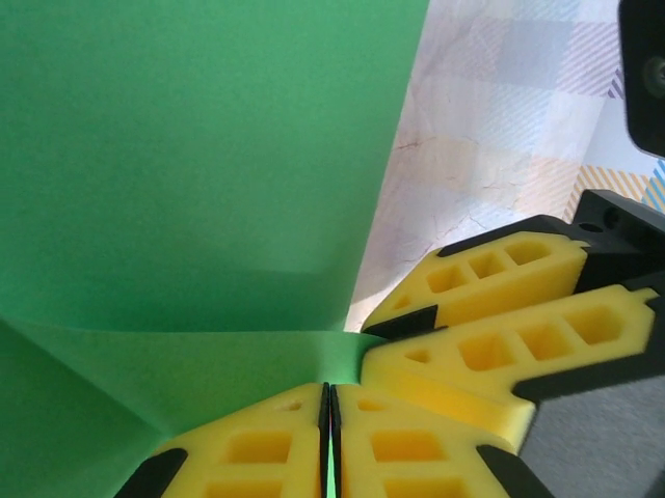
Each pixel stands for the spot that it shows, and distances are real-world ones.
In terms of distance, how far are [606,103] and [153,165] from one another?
0.599 metres

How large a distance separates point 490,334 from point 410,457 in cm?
3.5

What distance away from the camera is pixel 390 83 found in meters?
0.108

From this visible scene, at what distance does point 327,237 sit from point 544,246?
0.199ft

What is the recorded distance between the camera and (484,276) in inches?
4.70

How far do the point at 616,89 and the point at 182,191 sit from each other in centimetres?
60.2

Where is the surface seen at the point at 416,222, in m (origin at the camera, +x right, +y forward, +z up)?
(0.034, 0.153, 0.010)

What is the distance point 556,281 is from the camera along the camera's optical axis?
10.6 cm

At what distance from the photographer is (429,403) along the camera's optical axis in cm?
8.8

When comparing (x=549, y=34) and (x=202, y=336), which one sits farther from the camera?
(x=549, y=34)

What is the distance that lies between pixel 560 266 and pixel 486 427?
5.0 cm

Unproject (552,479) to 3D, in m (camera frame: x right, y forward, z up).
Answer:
(0.046, 0.083, -0.047)

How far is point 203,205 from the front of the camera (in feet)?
0.240

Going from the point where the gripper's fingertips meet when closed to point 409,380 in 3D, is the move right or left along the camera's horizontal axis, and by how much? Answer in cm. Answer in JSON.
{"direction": "right", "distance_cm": 1.8}

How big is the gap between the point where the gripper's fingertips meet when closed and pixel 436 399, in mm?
24

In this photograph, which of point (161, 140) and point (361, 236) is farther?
point (361, 236)

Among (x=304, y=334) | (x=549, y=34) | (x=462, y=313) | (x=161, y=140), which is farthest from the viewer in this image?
(x=549, y=34)

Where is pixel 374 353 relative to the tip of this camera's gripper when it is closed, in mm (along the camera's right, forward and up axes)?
(11, 6, 10)

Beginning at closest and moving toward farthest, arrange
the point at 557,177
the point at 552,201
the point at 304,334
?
the point at 304,334 < the point at 557,177 < the point at 552,201

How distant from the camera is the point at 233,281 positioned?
0.086 metres

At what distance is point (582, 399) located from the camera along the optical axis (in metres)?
0.073

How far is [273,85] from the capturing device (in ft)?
0.252

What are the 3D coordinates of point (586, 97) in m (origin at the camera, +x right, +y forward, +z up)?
(0.239, 0.370, 0.141)

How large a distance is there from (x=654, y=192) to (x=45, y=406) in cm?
63.6

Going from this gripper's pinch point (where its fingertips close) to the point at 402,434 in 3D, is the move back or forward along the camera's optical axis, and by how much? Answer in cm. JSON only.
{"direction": "back", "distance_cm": 2.3}

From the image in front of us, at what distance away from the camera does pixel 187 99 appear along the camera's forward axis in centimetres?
6.4
